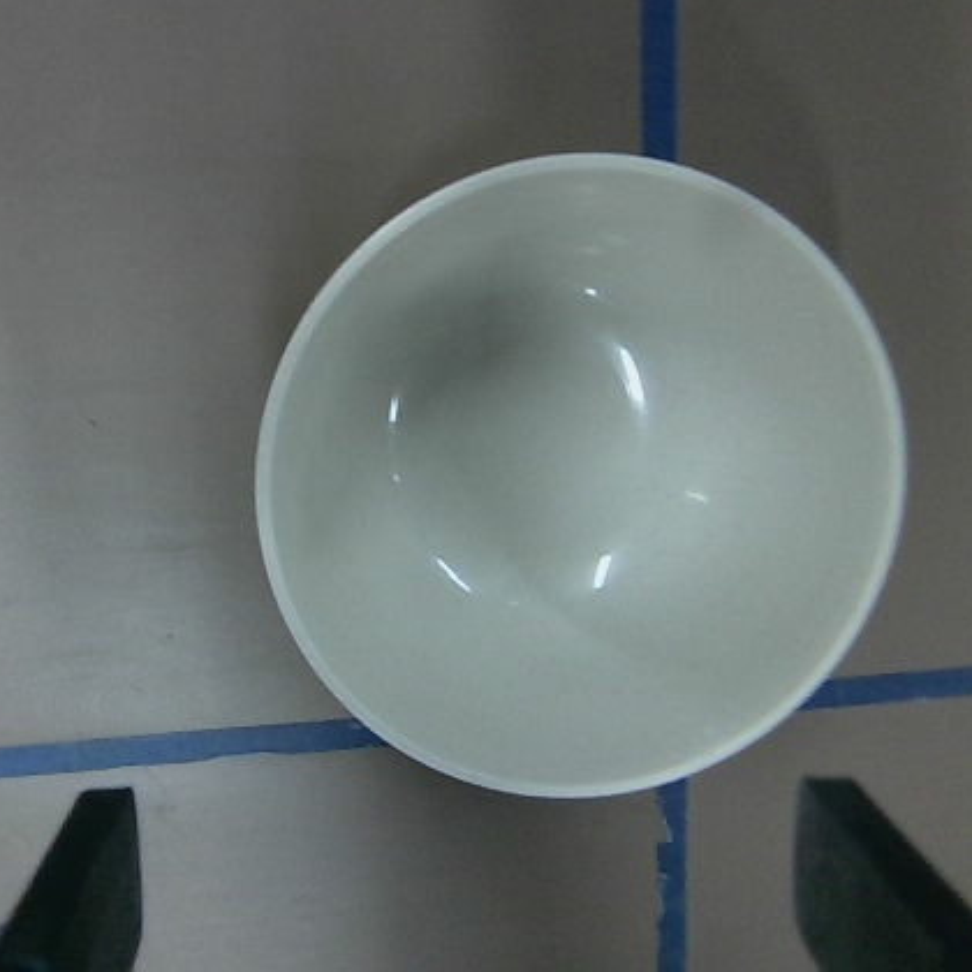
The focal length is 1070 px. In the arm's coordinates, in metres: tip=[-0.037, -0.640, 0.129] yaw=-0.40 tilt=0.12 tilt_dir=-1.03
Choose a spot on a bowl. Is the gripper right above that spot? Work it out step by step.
Bowl: pixel (584, 438)
Going straight down, the gripper lands at: (373, 526)
Gap right in the image ≈ 0.063 m
Gap up in the image ≈ 0.023 m
Image right, in the arm's axes = (cos(yaw), sin(yaw)) = (cos(-0.40), sin(-0.40)) = (0.921, -0.389)
Image up, in the arm's axes = (-sin(yaw), cos(yaw)) = (0.389, 0.921)
Move = gap right · image right + gap up · image up = 0.063 · (0.921, -0.389) + 0.023 · (0.389, 0.921) = (0.067, -0.003) m
Goal = tip + move = (-0.037, -0.640) + (0.067, -0.003) = (0.030, -0.643) m
Length of the move = √(0.067² + (-0.003)²) = 0.067 m
Lined up (within 0.02 m)? 0.067 ≥ 0.02, so no
